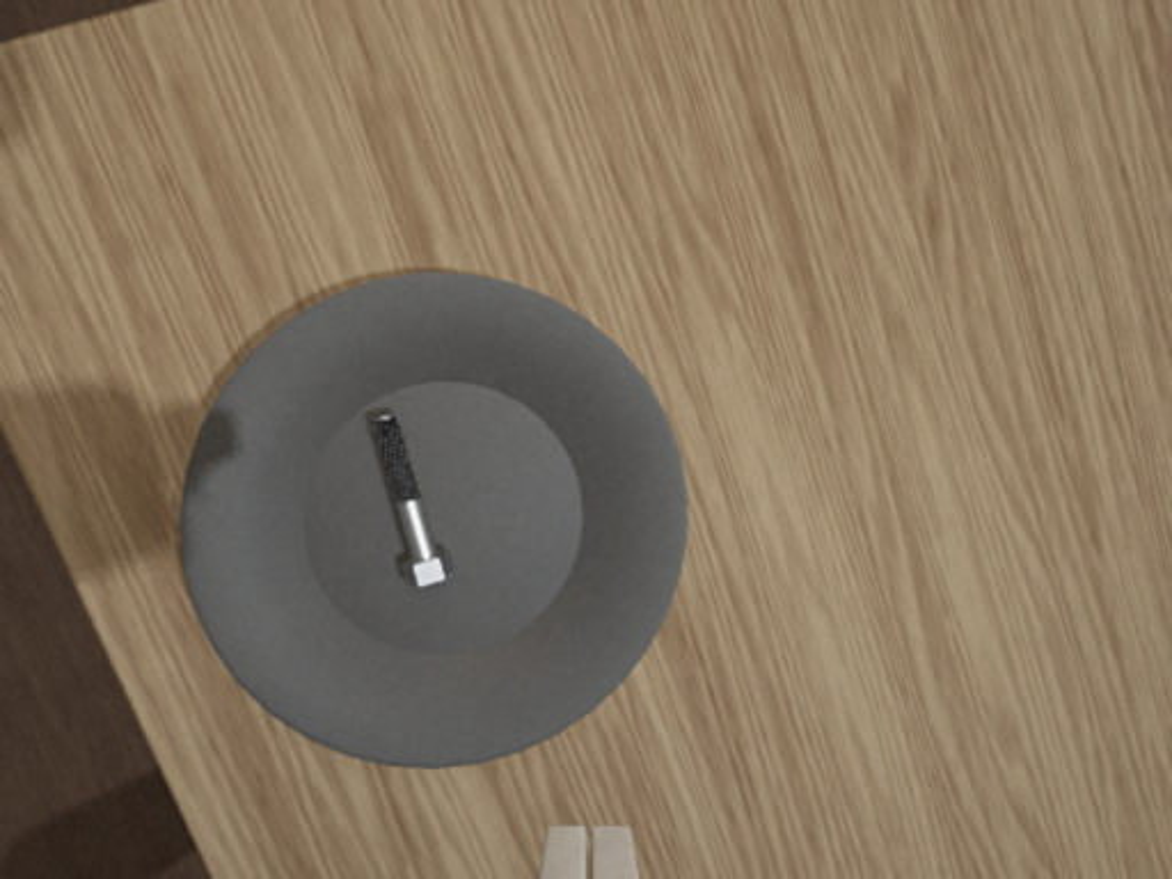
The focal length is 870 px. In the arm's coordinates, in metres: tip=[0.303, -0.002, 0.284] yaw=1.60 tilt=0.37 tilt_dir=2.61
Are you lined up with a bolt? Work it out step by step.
Bolt: pixel (410, 509)
Where the gripper would land: (458, 521)
Gap right in the picture ≈ -0.021 m
Gap up in the picture ≈ 0.009 m
Picture right, in the arm's axes = (cos(yaw), sin(yaw)) = (cos(1.60), sin(1.60)) = (-0.029, 1.000)
Picture up, in the arm's axes = (-sin(yaw), cos(yaw)) = (-1.000, -0.029)
Move = gap right × picture right + gap up × picture up = -0.021 × (-0.029, 1.000) + 0.009 × (-1.000, -0.029) = (-0.008, -0.021) m
Goal = tip + move = (0.303, -0.002) + (-0.008, -0.021) = (0.295, -0.023) m
Distance to move = √((-0.008)² + (-0.021)²) = 0.022 m
Lined up (within 0.02 m)? 0.022 ≥ 0.02, so no
